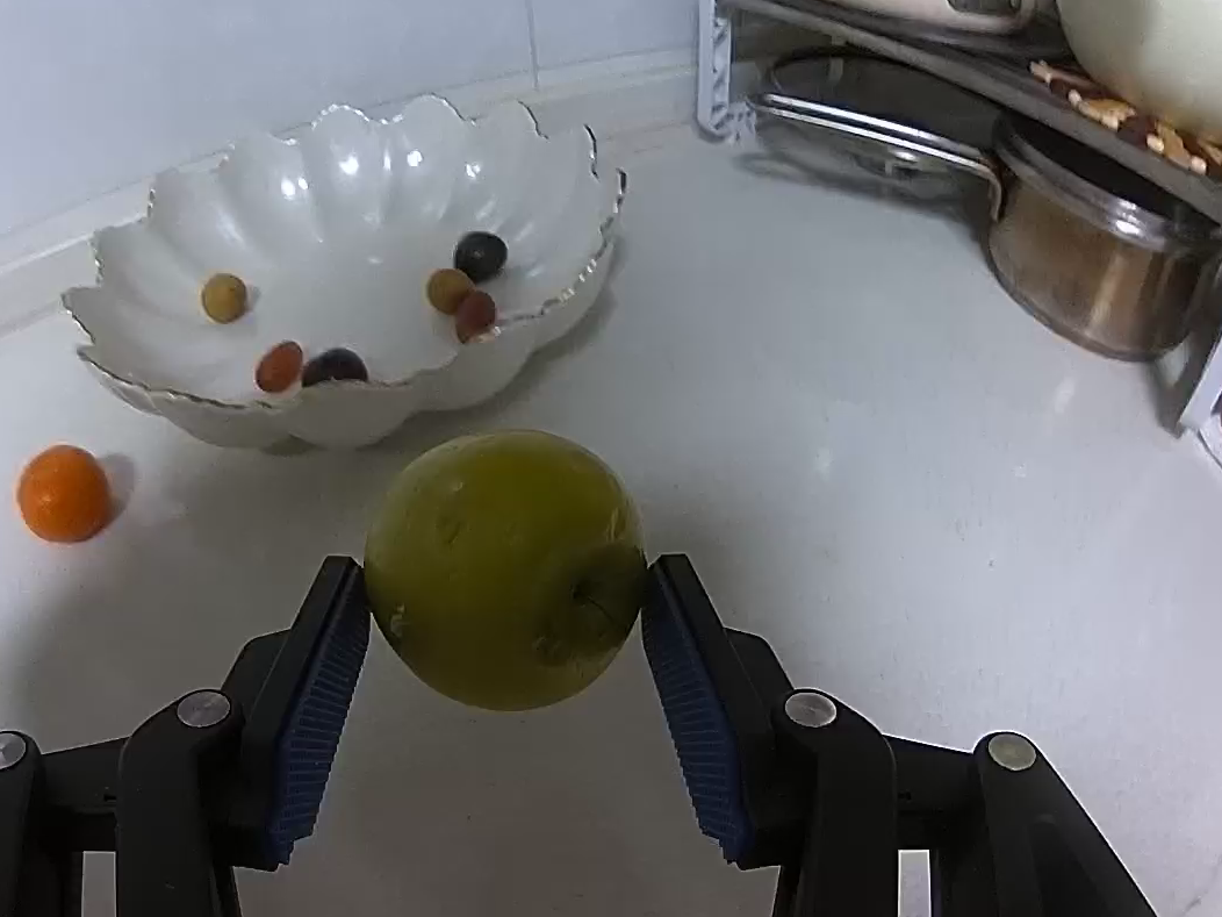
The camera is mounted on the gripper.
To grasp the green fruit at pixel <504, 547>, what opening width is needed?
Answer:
1.7 in.
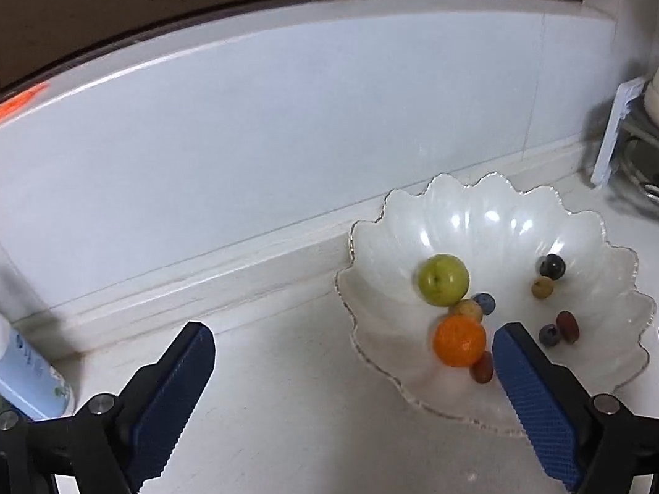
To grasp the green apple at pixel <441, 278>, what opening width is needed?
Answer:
1.8 in.
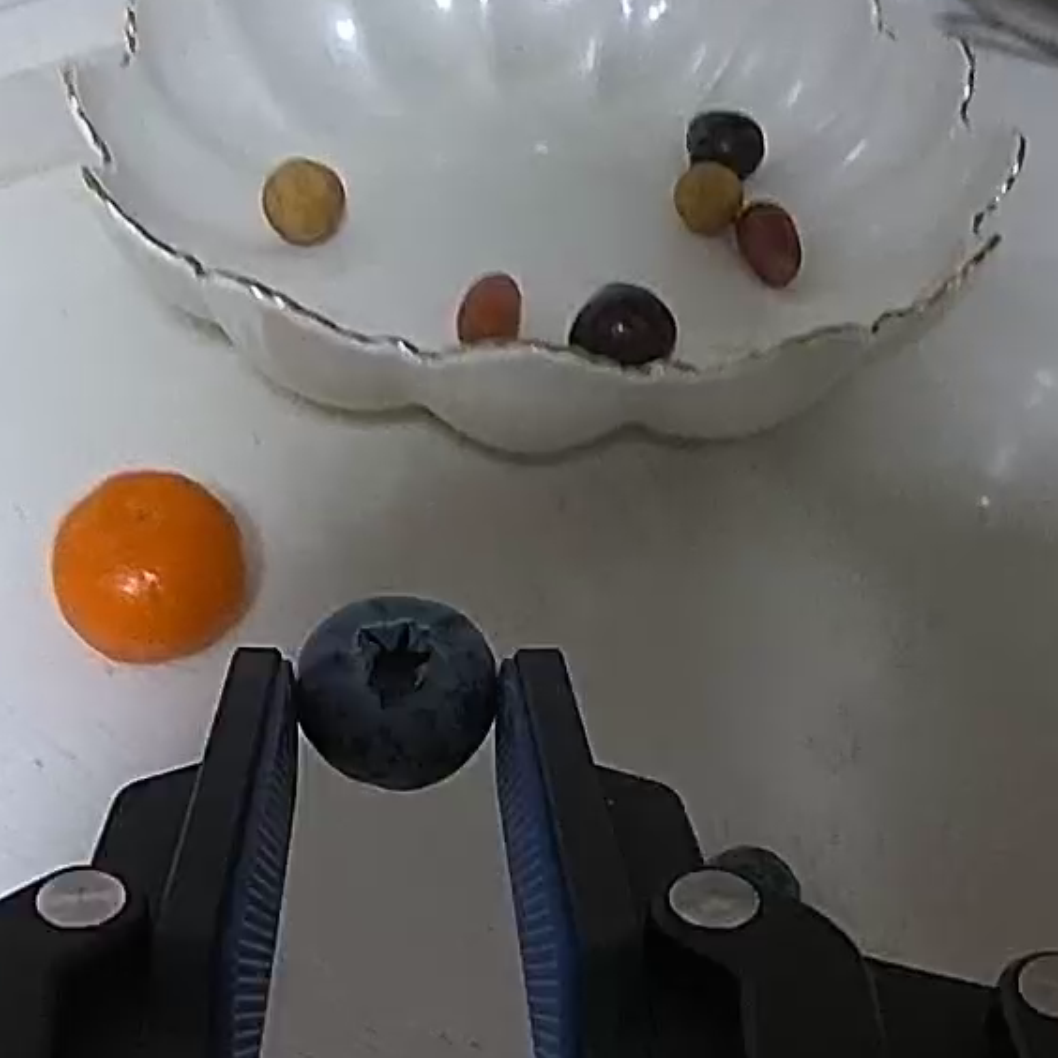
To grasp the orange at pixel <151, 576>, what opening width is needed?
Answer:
1.7 in.
